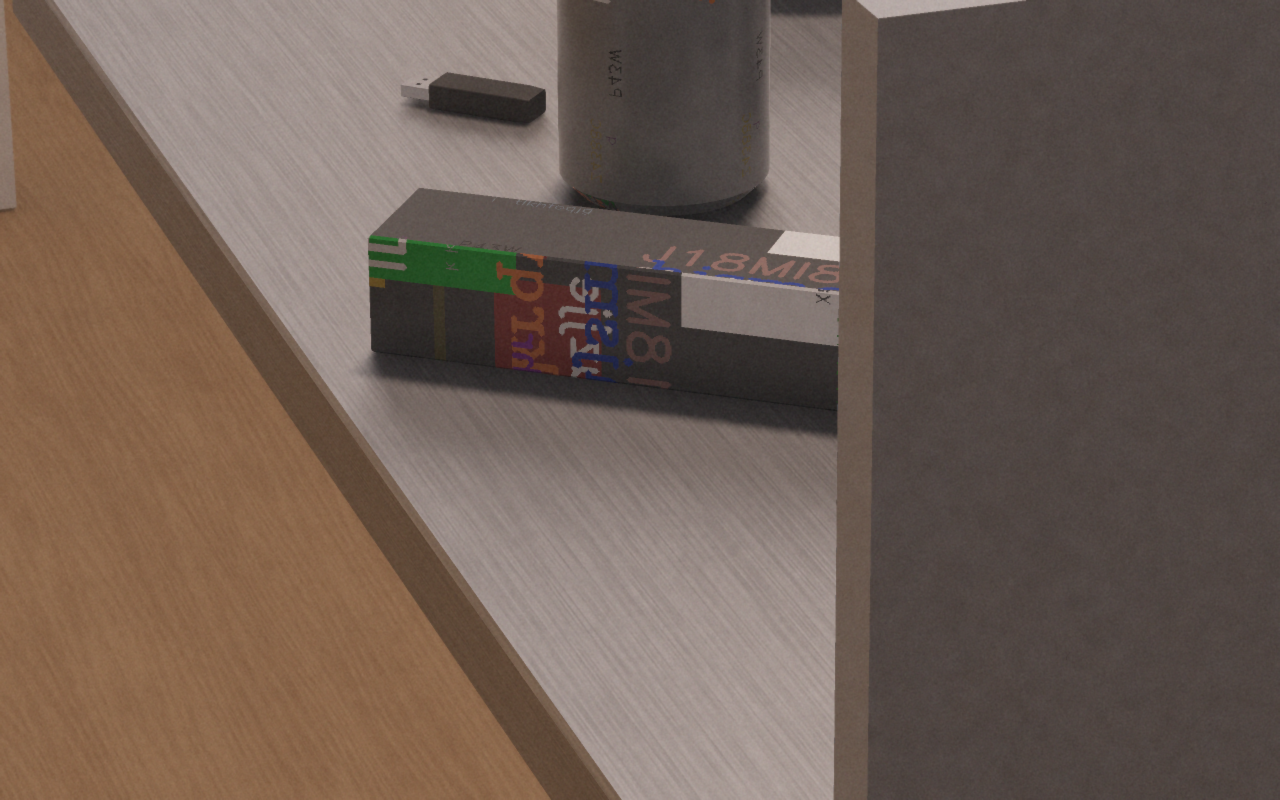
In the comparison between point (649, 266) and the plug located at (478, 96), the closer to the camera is point (649, 266).
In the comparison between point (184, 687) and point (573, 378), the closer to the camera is point (573, 378).
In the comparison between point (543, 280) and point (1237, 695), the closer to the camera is point (1237, 695).
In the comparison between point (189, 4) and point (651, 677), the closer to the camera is point (651, 677).
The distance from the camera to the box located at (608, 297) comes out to 1.51m.
